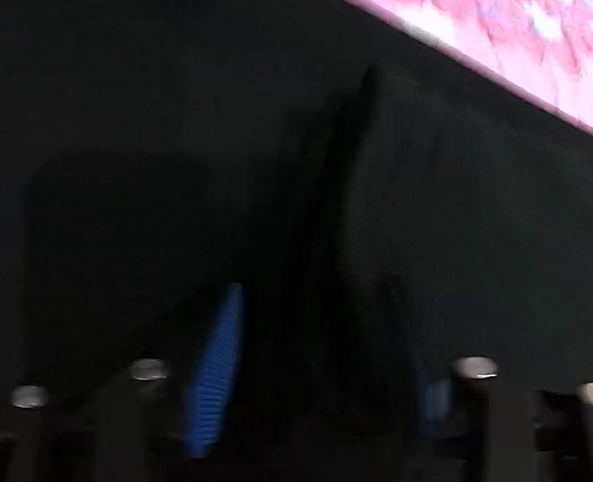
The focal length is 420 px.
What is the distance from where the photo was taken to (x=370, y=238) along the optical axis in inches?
5.48

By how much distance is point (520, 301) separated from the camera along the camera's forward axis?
0.149 meters

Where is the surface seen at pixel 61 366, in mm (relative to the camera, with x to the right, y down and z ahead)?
(-73, 41, 112)

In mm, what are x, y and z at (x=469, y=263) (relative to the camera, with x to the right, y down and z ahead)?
(64, 10, 148)

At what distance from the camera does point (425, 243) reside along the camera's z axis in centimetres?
14.6

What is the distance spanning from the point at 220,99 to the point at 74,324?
92mm

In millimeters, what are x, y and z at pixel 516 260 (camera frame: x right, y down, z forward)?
(88, 10, 153)

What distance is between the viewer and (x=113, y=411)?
6.6 cm

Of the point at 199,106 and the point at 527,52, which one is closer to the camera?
the point at 199,106

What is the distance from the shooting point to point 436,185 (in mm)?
153

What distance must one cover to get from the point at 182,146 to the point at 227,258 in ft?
0.136

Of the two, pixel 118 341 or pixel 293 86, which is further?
pixel 293 86

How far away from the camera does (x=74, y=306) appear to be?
0.118m

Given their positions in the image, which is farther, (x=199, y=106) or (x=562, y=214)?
(x=562, y=214)

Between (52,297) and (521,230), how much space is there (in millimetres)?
176

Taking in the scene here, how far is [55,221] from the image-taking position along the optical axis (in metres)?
0.124

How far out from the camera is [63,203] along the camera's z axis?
0.125 m

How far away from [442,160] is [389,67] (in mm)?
44

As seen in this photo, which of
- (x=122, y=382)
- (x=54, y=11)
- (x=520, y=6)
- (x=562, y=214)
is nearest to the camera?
(x=122, y=382)

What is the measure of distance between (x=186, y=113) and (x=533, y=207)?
147mm

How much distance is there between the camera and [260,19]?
0.150 meters

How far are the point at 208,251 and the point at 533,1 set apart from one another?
321mm

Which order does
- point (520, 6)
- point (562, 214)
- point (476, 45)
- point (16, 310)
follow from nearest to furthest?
point (16, 310) < point (562, 214) < point (476, 45) < point (520, 6)
